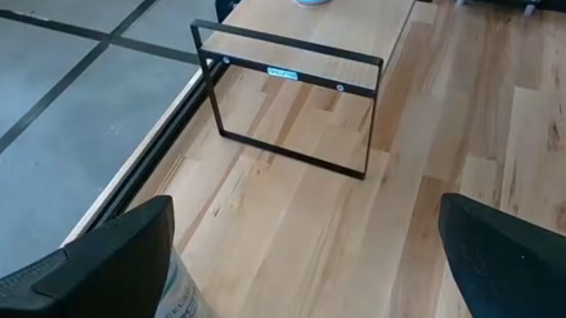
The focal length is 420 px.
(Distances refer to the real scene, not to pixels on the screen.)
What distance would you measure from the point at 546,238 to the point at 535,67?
630mm

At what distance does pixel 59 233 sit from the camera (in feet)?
4.83

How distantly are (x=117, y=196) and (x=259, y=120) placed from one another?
0.21m

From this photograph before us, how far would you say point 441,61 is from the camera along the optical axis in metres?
0.63

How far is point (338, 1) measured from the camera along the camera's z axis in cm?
48.5

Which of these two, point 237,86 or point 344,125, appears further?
point 237,86

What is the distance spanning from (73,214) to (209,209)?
124.2 cm

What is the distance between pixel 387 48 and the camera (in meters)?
0.43

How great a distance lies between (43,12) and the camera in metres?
2.40

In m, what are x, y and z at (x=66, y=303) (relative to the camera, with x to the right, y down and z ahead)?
(-0.032, 0.021, 0.061)

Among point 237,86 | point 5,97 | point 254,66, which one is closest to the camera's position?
point 254,66

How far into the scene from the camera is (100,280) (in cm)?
7.0

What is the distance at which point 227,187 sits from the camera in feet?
1.68

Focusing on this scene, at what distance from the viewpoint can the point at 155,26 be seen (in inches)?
88.20

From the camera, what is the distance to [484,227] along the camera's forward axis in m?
0.09

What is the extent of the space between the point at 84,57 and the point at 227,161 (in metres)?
1.92

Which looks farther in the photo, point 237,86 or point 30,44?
point 30,44

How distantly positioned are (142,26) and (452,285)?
222.9 centimetres

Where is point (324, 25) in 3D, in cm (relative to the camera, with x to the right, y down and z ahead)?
(4.6, -14.9, 45.8)

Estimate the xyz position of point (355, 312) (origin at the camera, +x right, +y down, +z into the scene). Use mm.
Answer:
(71, 150, 414)

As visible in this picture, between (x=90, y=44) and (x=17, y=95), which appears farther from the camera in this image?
(x=90, y=44)

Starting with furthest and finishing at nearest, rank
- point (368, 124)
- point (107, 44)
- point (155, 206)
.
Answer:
point (107, 44) > point (368, 124) > point (155, 206)

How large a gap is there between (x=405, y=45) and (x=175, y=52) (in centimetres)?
165.4
